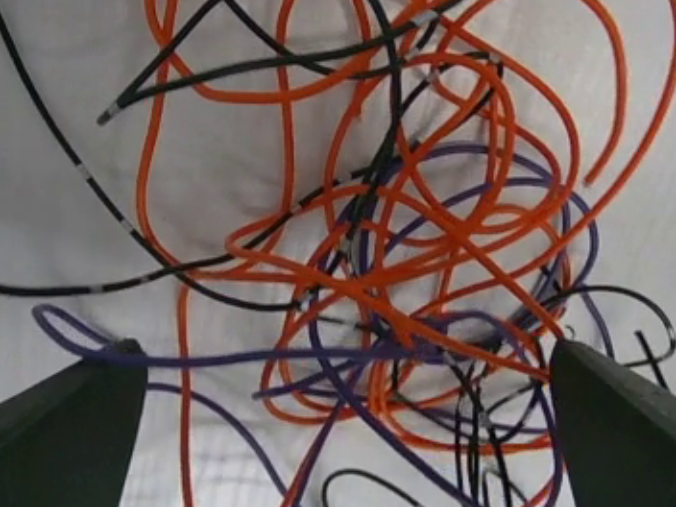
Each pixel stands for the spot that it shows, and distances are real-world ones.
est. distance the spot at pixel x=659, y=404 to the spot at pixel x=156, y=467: 12 cm
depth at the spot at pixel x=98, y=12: 14 cm
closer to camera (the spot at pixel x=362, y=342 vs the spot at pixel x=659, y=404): the spot at pixel x=659, y=404
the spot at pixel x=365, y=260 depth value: 17 cm
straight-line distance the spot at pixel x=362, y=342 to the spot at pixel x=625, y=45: 9 cm
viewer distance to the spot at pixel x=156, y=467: 18 cm
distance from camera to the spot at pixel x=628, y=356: 21 cm
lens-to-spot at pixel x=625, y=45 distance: 17 cm
